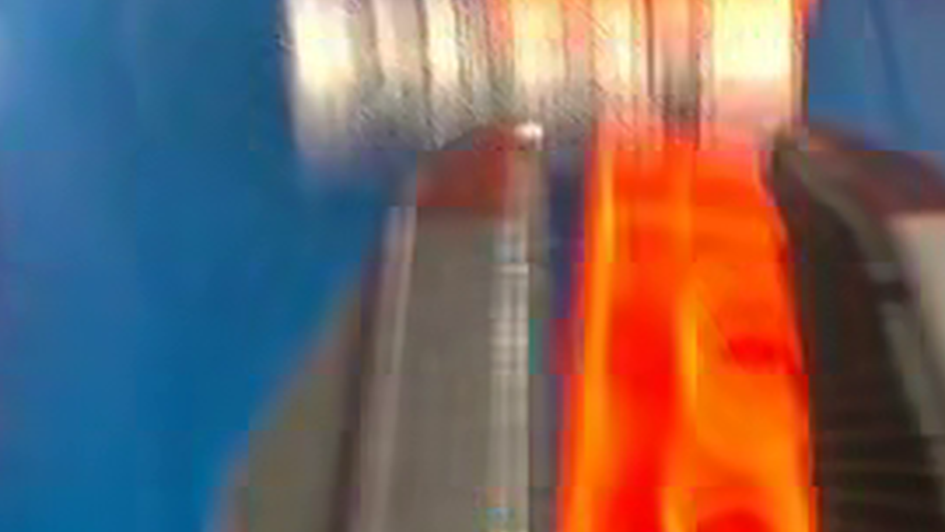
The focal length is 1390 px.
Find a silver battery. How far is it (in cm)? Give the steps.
Pixel: (414, 50)
Edges: (289, 60), (799, 37)
Size in pixels = sqrt((799 - 289)^2 + (60 - 37)^2) = 511 px
Real size: about 5.0 cm
Distance from the camera = focal length * real size / size in pixels = 1390 * 5.0 / 511 = 13.6 cm
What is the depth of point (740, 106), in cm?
13.4
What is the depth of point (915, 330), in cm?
6.9
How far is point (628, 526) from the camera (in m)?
0.112
